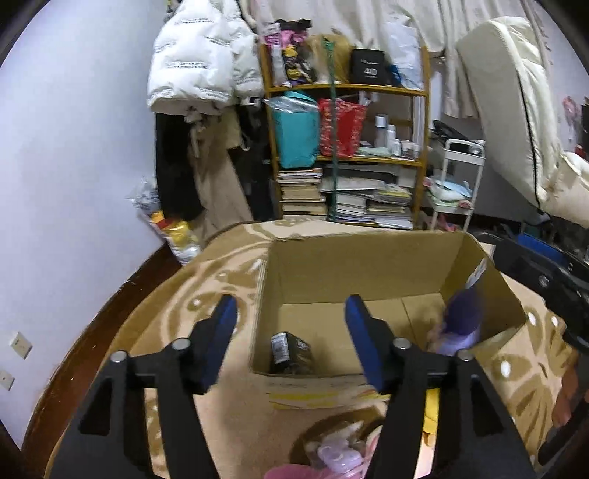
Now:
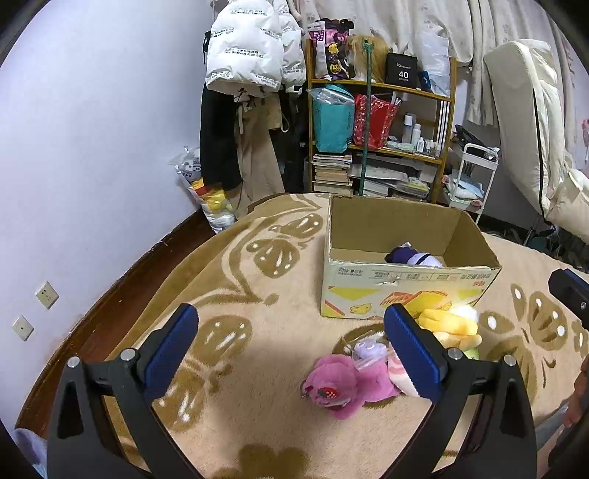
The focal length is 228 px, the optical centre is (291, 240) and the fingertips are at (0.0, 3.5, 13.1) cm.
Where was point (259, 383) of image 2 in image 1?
out of view
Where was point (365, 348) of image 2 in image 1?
[330, 460]
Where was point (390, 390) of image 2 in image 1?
out of view
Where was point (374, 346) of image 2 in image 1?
[343, 457]
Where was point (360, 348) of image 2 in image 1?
[324, 458]
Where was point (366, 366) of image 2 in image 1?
out of view
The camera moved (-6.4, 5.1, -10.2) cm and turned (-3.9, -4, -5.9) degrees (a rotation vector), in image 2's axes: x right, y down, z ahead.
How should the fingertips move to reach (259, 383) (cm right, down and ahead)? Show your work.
In image 1: out of view, so can't triangulate
Estimated depth ≈ 23.2 cm
Right of the camera ≈ -3.8 cm
Down from the camera ≈ 17.1 cm
From the fingertips = (right, down, depth) - fingertips = (-3.8, 17.1, 23.2) - (0.0, 3.5, 13.1) = (-3.8, 13.6, 10.1) cm
If I closed now, would that point be between the fingertips? no
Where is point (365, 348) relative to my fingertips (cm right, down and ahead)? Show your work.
In image 1: (330, 460)
Lens distortion: too large to triangulate
Estimated depth ≈ 23.2 cm
Right of the camera ≈ 8.6 cm
Down from the camera ≈ 12.5 cm
From the fingertips = (right, down, depth) - fingertips = (8.6, 12.5, 23.2) - (0.0, 3.5, 13.1) = (8.6, 9.0, 10.1) cm
If I closed now, would that point be between the fingertips? no
